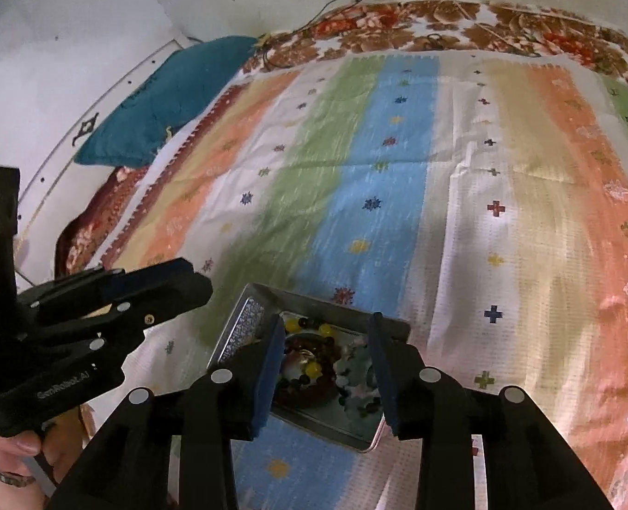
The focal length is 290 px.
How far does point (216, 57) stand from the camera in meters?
0.730

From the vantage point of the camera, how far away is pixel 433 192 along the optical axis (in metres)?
0.292

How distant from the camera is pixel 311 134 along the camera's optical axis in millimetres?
439

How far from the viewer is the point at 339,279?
0.930ft

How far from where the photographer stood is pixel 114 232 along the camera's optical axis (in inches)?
20.97

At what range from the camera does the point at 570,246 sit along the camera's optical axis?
19.8 centimetres

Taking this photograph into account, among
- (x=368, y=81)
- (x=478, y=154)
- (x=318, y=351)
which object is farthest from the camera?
(x=368, y=81)

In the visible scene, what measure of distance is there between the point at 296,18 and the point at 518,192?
3.148 feet

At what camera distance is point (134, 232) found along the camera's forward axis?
0.491 meters

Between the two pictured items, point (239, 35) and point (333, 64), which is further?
point (239, 35)

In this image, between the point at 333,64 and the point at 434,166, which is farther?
the point at 333,64

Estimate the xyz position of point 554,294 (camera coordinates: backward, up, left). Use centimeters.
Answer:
(-18.7, -3.6, -21.7)

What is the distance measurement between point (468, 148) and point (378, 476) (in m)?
0.368

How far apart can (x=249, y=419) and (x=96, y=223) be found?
2.579ft

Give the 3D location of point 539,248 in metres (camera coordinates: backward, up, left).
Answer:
(-0.212, 0.006, -0.218)

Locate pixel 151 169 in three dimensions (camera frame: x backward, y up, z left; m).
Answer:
(-0.612, 0.213, 0.412)

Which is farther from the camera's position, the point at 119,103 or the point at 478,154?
the point at 119,103

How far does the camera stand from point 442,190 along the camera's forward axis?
0.288m

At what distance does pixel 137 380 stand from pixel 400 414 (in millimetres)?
359

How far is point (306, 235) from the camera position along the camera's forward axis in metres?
0.331

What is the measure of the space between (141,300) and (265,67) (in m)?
0.859

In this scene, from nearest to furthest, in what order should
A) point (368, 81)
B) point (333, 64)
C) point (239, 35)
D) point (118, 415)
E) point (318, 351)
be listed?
point (118, 415) → point (318, 351) → point (368, 81) → point (333, 64) → point (239, 35)

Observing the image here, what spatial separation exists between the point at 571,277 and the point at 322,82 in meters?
0.569
